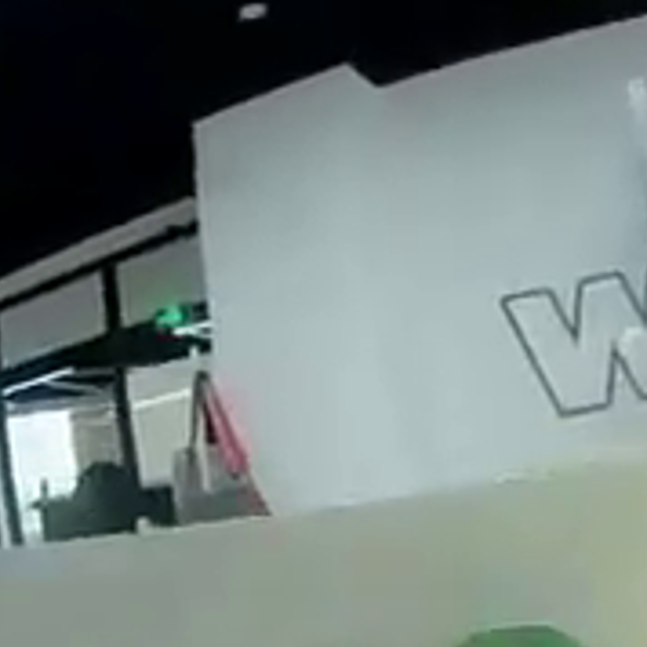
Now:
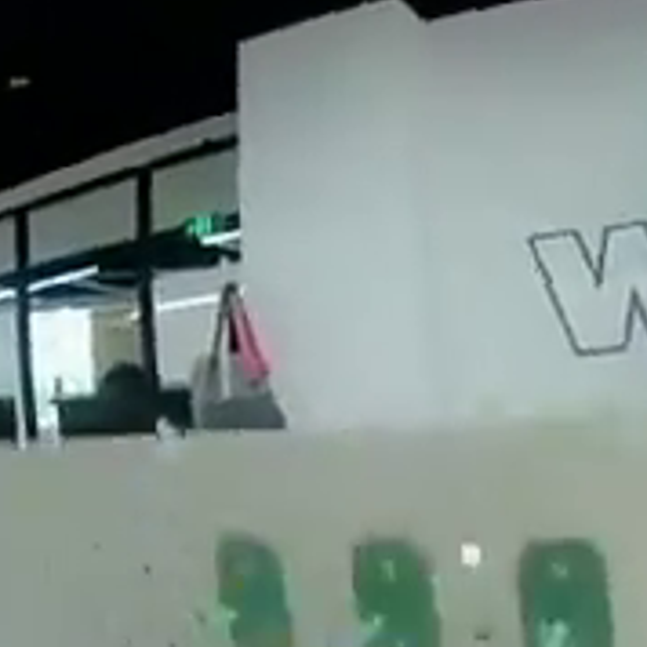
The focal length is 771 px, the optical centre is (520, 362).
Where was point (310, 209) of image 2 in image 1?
[275, 290]
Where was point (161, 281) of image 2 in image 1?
[135, 377]
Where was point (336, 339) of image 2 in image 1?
[314, 419]
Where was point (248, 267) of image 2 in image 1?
[219, 355]
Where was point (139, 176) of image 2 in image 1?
[104, 269]
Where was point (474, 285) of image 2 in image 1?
[450, 352]
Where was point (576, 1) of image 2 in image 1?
[527, 54]
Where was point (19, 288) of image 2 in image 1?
out of view
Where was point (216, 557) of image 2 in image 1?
out of view
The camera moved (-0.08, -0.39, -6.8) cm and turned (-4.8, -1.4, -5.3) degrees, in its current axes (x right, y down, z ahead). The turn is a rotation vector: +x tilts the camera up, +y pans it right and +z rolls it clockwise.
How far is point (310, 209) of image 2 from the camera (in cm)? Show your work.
Match in image 1: (275, 290)
Lens distortion: too large to triangulate
Depth by eye ≈ 279.5 cm
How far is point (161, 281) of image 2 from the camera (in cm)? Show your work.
Match in image 1: (135, 377)
Lens distortion: too large to triangulate
Depth by eye ≈ 375.8 cm
